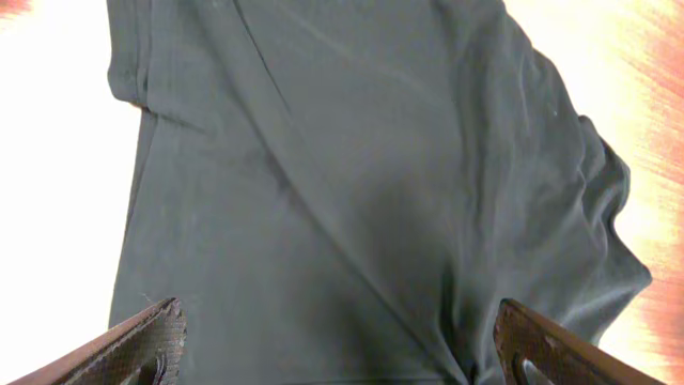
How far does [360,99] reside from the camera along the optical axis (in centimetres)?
32.3

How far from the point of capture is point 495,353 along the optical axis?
378 mm

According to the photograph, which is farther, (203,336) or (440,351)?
(440,351)

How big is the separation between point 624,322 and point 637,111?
11.19 inches

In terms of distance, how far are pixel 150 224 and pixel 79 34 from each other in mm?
145

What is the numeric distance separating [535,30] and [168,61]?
39.0cm

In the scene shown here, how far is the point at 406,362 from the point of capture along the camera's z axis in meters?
0.34

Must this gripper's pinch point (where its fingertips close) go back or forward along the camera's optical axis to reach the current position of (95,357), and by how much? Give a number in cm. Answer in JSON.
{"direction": "back", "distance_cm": 3.3}

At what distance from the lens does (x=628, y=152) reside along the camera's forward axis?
0.46 m

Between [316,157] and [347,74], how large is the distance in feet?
0.27

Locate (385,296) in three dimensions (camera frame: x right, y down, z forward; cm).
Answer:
(4.1, 10.0, 33.6)

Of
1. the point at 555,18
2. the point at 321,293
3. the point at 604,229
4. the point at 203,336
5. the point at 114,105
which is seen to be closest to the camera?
the point at 114,105

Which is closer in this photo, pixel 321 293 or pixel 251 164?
pixel 251 164

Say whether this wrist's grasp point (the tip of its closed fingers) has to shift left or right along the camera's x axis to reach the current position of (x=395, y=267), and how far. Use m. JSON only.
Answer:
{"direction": "right", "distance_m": 0.053}

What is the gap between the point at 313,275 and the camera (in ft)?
1.02

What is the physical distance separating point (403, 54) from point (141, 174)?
0.26 metres

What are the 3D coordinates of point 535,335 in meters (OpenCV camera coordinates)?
(0.043, 0.031, 0.076)

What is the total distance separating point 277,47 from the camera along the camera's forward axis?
0.971 feet

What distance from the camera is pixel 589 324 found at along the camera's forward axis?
1.415 feet

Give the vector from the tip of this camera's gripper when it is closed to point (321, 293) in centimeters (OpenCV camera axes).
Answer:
(-1.9, 5.7, 21.8)

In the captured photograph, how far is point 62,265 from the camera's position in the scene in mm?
247

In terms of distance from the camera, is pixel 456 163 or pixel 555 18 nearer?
pixel 456 163

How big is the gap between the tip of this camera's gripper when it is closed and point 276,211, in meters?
0.21

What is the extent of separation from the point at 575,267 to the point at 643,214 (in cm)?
15.4

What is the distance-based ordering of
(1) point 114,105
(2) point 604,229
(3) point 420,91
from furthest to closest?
(2) point 604,229 > (3) point 420,91 > (1) point 114,105

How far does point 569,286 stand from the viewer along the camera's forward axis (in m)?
0.41

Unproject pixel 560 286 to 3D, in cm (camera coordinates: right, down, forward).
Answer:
(25.9, 11.1, 40.9)
